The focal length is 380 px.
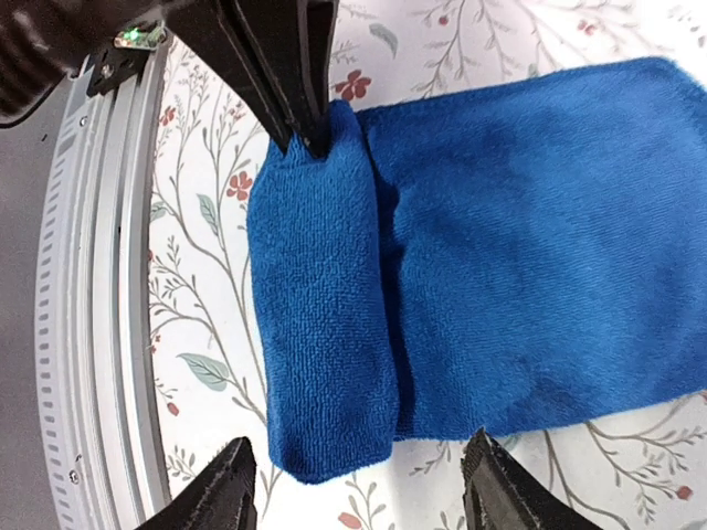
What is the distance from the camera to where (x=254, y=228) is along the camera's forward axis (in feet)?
0.420

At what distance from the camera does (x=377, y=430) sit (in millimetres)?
109

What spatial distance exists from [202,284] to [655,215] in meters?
0.207

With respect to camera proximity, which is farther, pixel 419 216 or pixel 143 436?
pixel 143 436

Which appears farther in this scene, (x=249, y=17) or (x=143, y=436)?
(x=143, y=436)

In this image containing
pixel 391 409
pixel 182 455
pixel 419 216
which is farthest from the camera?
pixel 182 455

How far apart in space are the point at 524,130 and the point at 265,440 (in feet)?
0.561

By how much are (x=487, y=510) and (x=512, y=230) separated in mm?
94

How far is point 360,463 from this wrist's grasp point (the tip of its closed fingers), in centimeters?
1.1

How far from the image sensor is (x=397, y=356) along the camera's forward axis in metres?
0.132

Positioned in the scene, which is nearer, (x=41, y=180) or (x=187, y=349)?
(x=187, y=349)

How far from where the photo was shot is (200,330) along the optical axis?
0.569ft

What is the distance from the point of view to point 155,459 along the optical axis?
16.7 cm

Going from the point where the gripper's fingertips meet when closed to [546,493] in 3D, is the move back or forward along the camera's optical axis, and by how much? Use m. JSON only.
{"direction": "back", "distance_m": 0.034}

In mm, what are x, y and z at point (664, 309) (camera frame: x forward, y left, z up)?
(107, -116, -18)

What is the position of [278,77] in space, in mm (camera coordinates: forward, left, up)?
(112, 25, 61)

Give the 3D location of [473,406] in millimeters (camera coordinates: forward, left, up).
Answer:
(115, -39, -48)

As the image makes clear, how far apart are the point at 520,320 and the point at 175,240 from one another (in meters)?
0.173

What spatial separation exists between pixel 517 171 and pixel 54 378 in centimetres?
31.0

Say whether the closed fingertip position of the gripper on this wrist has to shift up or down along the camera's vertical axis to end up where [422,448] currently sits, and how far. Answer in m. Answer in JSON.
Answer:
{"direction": "down", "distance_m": 0.021}

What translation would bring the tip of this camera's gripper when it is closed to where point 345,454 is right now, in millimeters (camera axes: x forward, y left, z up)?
(7, 4, -4)

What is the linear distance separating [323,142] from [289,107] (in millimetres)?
20

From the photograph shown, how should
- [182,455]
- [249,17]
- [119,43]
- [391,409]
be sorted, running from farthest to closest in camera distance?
[119,43], [182,455], [391,409], [249,17]

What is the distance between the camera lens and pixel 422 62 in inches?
6.67

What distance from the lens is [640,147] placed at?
0.121 metres

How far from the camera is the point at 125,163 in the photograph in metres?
0.219

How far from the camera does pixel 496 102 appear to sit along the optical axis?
140mm
